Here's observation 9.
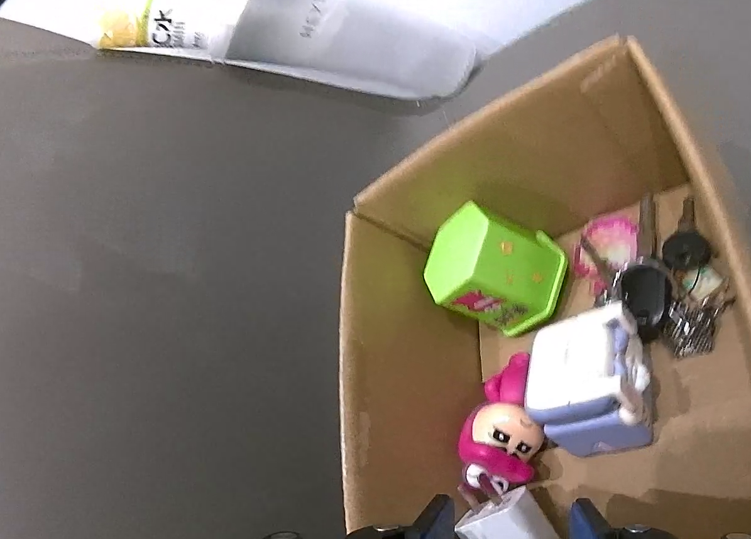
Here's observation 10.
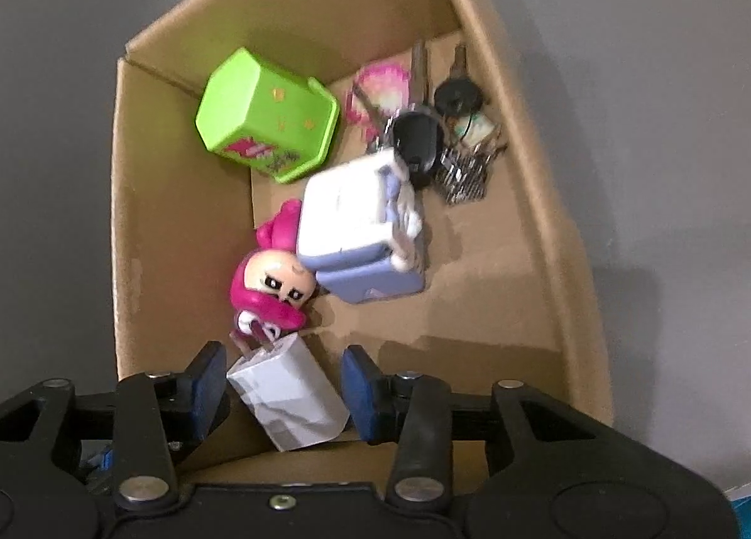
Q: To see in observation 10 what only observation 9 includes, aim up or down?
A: up
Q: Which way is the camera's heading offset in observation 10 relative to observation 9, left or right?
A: right
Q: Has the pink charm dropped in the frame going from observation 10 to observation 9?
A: yes
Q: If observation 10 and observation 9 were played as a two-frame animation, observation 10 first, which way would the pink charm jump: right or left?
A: right
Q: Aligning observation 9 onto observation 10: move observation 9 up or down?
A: up
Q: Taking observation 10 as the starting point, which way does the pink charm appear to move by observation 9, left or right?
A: right
